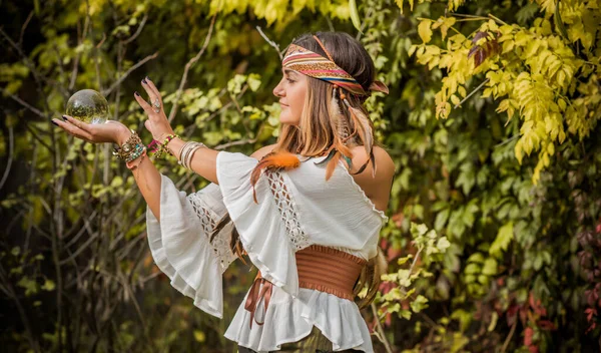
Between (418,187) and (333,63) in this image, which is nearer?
(333,63)

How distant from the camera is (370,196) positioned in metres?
3.91

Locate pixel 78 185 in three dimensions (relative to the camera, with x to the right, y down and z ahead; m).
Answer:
(-1.23, 0.05, 9.16)

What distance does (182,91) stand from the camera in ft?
26.7

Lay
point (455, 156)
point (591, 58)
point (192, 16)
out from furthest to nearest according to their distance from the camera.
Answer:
1. point (192, 16)
2. point (455, 156)
3. point (591, 58)

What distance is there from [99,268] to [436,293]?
1.67 m

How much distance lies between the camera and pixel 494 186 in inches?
299

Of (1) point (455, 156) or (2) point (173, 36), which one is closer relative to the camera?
(1) point (455, 156)

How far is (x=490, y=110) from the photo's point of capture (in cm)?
734

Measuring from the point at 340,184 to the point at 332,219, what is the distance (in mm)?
93

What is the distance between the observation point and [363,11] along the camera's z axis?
25.2ft

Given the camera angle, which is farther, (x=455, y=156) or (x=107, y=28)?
(x=107, y=28)

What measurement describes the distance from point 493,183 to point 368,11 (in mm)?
1038

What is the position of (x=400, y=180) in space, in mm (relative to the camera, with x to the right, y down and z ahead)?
(468, 16, 7790)

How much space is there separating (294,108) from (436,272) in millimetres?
3991

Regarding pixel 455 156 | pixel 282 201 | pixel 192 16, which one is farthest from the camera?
pixel 192 16

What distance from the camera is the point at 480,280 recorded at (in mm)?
7641

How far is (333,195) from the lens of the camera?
12.2ft

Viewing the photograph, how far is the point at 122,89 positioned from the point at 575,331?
3.41 metres

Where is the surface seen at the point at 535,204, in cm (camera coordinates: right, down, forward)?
(101, 12, 713)

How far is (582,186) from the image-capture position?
680 centimetres

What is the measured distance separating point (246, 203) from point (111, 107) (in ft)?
17.0

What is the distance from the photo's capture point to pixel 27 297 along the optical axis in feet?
30.8
